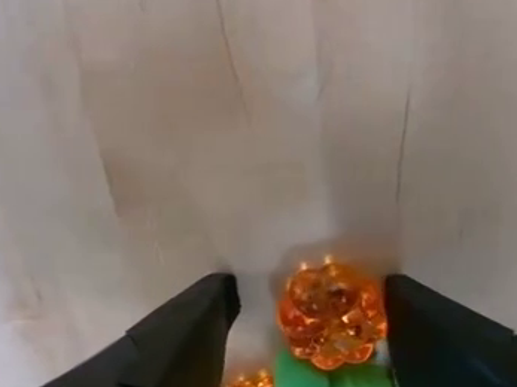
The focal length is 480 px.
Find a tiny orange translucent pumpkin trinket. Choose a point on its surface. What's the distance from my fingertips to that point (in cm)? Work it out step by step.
Where the fingertips would meet: at (311, 299), depth: about 11.0 cm
Tiny orange translucent pumpkin trinket: at (331, 316), depth: about 10.0 cm
Ahead = object depth - fingertip depth = 10.0 - 11.0 = -1.0 cm
Right of the fingertips: about 0.3 cm
Down from the fingertips: about 0.2 cm
Distance = sqrt(ahead^2 + right^2 + down^2) = sqrt((-1.0)^2 + 0.3^2 + 0.2^2) = 1.1 cm
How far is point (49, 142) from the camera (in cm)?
9.1
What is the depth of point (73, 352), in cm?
11.0
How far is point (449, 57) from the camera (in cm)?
8.6
